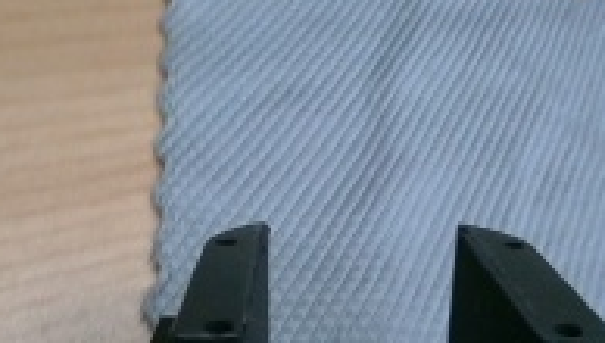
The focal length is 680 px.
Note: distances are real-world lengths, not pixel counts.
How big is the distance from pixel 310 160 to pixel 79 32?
0.219 feet

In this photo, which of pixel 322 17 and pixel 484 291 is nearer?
pixel 484 291

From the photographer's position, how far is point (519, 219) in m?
0.179

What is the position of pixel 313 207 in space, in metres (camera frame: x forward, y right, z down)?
(0.163, 0.003, 0.009)

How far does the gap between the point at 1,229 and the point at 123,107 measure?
0.141 feet

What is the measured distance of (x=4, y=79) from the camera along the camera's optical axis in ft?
0.527

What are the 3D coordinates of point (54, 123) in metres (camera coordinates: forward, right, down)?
(0.158, -0.057, -0.011)

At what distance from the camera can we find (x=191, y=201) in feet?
0.508

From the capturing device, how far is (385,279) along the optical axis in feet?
0.516

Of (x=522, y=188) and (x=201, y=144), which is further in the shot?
(x=522, y=188)

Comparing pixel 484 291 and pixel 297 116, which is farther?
pixel 297 116

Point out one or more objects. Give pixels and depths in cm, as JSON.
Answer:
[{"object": "cloth", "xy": [541, 135], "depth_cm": 20.1}]

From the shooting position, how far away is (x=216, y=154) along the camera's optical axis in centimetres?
16.5

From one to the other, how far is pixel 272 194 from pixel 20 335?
0.065 meters

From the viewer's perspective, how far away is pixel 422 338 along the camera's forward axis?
0.492 feet

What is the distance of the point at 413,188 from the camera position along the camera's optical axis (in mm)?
176

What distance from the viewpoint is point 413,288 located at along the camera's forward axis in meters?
0.158

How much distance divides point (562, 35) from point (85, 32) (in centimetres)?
15.6
